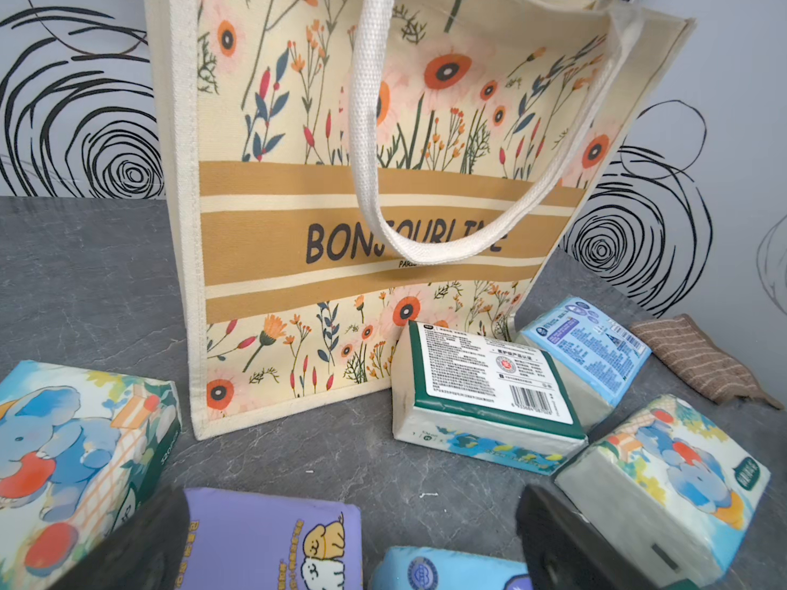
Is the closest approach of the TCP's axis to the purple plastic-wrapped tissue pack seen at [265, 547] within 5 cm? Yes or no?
No
